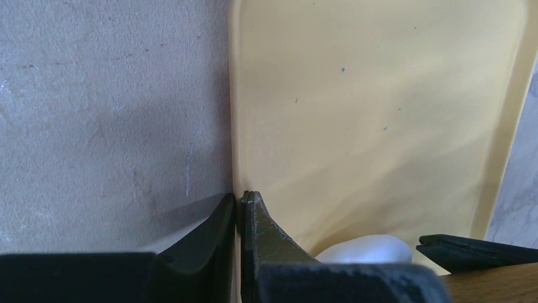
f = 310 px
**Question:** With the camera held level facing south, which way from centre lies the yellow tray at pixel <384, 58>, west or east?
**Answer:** west

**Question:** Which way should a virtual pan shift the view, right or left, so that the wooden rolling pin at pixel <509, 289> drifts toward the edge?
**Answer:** left

